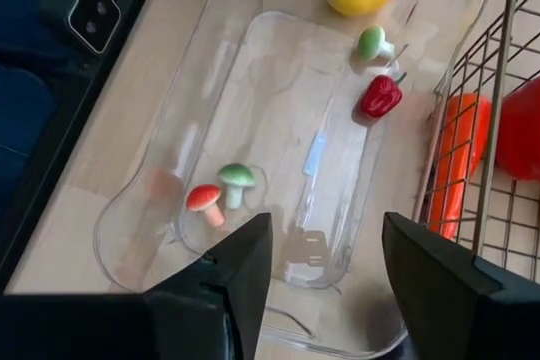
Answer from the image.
| jaw tips to the small red pepper forward along the tool axis | 7.2 in |
| side offset from the jaws to the small red pepper | 2.5 in to the right |
| tool-frame up/down offset to the small red pepper | 1.1 in up |
